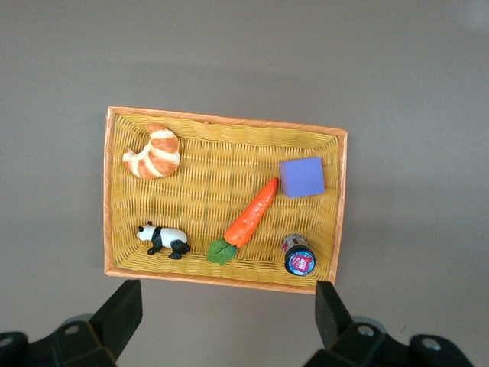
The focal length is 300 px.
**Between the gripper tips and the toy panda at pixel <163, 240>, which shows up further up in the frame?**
In the frame, the toy panda at pixel <163, 240> appears further up.

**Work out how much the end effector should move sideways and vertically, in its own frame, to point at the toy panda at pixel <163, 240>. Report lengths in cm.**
To line the gripper up with the toy panda at pixel <163, 240> in its own frame, it should move 13.9 centimetres left and 6.4 centimetres down.

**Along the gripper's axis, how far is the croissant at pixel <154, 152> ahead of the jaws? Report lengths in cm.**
About 33.8 centimetres along the axis.

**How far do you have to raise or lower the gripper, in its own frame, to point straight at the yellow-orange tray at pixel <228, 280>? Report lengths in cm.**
Shift 12.5 centimetres down.

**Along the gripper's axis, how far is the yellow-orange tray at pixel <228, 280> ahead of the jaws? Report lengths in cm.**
About 32.7 centimetres along the axis.

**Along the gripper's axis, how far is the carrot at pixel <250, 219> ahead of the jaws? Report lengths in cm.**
About 35.3 centimetres along the axis.

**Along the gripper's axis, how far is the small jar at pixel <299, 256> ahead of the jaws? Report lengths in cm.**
About 30.3 centimetres along the axis.

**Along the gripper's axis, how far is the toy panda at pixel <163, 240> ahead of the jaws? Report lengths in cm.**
About 35.5 centimetres along the axis.

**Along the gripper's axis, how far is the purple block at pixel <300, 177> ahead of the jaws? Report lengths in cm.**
About 32.4 centimetres along the axis.

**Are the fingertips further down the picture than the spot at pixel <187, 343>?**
No.

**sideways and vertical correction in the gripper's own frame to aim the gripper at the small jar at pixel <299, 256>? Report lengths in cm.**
The alignment correction needed for the small jar at pixel <299, 256> in the end effector's frame is 9.3 centimetres right and 7.6 centimetres down.

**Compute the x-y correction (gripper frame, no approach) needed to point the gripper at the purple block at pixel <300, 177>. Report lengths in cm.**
Move the gripper 9.7 centimetres right and 5.0 centimetres up.

